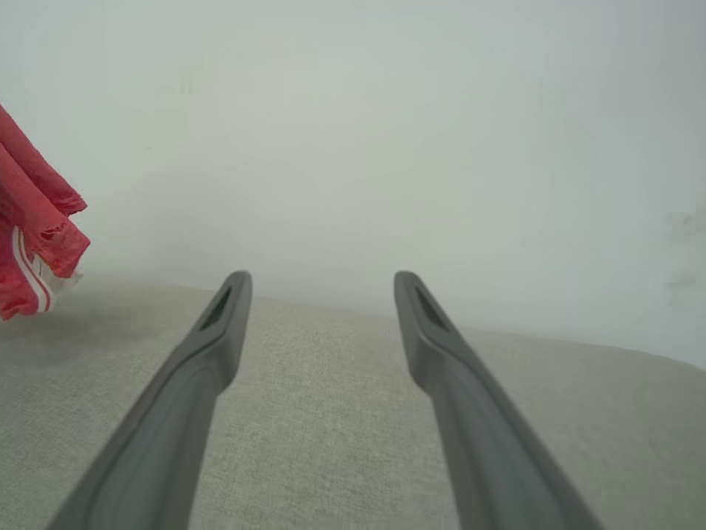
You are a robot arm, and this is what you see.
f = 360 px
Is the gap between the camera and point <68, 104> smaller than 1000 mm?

yes

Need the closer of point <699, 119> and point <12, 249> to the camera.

point <12, 249>

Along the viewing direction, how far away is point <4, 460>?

about 229 mm

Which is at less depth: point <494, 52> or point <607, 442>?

point <607, 442>

